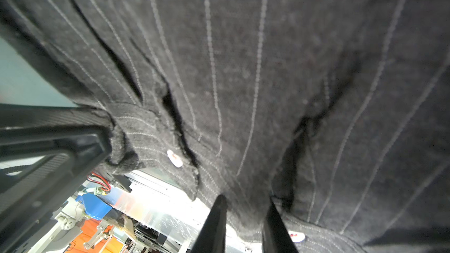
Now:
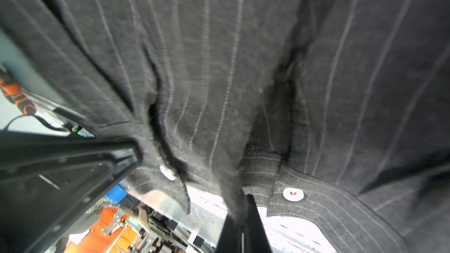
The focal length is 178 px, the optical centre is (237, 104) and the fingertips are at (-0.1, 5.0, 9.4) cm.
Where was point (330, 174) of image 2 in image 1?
[334, 223]
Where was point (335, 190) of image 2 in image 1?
[338, 237]
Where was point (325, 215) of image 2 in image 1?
out of view
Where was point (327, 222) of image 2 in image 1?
out of view
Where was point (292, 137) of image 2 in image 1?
[296, 187]
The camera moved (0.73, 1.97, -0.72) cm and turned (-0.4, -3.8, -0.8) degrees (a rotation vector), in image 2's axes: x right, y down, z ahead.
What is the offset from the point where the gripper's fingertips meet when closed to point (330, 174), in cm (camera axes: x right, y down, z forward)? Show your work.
Same point in image 1: (334, 223)
Lens distortion: small
With the camera's turn undone = (334, 223) rotated by (0.4, 3.8, 0.8) degrees = (348, 227)
Disparity in y = 227 − 174 = 53 px
Pixels from centre = 227 − 104 = 123 px
Depth = (focal length × move down − pixels from centre × move ahead) ÷ disparity = (178 × 1.97 − 123 × (-0.72)) ÷ 53 = (350.66 − (-88.56)) ÷ 53 = 439.22 ÷ 53 = 8.3 cm
Right of the camera ≈ 4.3 cm
Down from the camera ≈ 3.1 cm
Offset = (right, down, depth) − fingertips = (4.3, 3.1, 8.3) − (-0.1, 5.0, 9.4) = (4.4, -1.9, -1.1) cm
Between the fingers? no
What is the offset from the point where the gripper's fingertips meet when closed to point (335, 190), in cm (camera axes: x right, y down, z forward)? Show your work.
Same point in image 1: (338, 237)
Lens distortion: small
With the camera's turn undone = (338, 237) rotated by (0.4, 3.8, 0.8) degrees = (352, 242)
Disparity in y = 242 − 190 = 52 px
Pixels from centre = 242 − 104 = 138 px
Depth = (focal length × move down − pixels from centre × move ahead) ÷ disparity = (178 × 1.97 − 138 × (-0.72)) ÷ 52 = (350.66 − (-99.36)) ÷ 52 = 450.02 ÷ 52 = 8.7 cm
Right of the camera ≈ 4.7 cm
Down from the camera ≈ 3.9 cm
Offset = (right, down, depth) − fingertips = (4.7, 3.9, 8.7) − (-0.1, 5.0, 9.4) = (4.8, -1.1, -0.7) cm
Between the fingers? maybe
